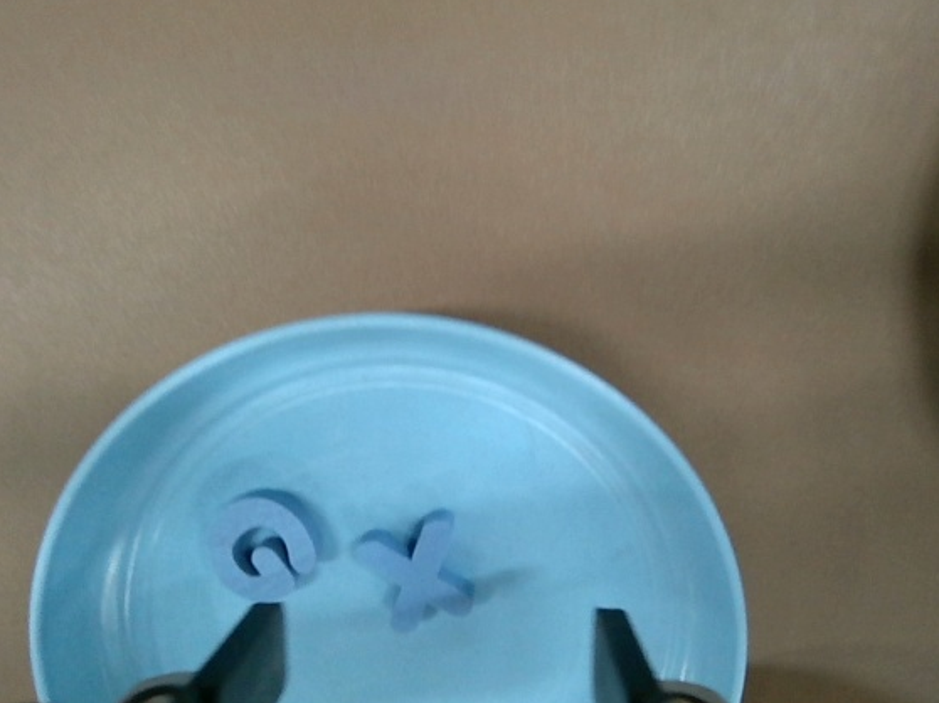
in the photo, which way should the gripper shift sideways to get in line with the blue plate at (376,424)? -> left
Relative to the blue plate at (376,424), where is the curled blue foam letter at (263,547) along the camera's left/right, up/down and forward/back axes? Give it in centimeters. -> 3.2 left; 3.5 down; 0.1 forward
